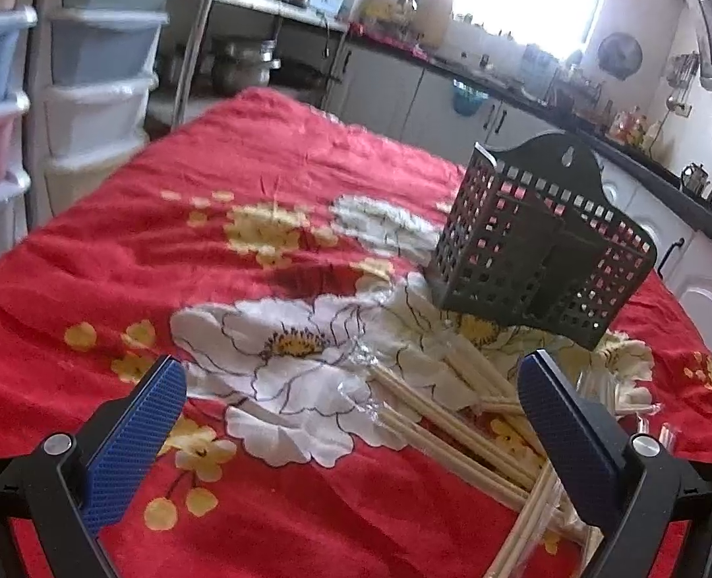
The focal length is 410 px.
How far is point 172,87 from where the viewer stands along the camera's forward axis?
3.444 ft

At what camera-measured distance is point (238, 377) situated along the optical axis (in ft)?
0.66

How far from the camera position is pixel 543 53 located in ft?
6.37

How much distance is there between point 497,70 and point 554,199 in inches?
86.29

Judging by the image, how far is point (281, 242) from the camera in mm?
315

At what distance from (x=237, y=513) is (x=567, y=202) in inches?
13.53

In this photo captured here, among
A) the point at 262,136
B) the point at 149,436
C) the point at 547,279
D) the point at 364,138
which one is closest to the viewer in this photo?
the point at 149,436

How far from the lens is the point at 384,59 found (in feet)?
5.71

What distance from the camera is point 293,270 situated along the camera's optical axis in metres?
0.29

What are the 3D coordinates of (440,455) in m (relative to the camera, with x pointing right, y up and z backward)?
(0.044, -0.088, -0.197)

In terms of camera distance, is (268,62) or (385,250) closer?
(385,250)

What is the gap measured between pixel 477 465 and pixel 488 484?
1.3 centimetres

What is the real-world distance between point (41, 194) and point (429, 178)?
794 mm

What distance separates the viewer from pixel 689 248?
0.70 m

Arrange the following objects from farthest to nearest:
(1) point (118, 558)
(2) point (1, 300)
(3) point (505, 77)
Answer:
(3) point (505, 77)
(2) point (1, 300)
(1) point (118, 558)

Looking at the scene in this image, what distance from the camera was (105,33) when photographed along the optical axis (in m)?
0.57

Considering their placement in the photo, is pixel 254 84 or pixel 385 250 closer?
pixel 385 250

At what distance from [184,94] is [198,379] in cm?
92.0

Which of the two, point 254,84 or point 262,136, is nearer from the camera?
point 262,136

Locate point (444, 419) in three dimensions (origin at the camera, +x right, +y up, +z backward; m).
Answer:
(0.050, -0.074, -0.219)

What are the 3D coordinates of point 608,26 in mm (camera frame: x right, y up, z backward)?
(1560, 1539, -1722)

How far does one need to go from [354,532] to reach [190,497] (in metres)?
0.07

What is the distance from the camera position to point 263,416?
185 mm
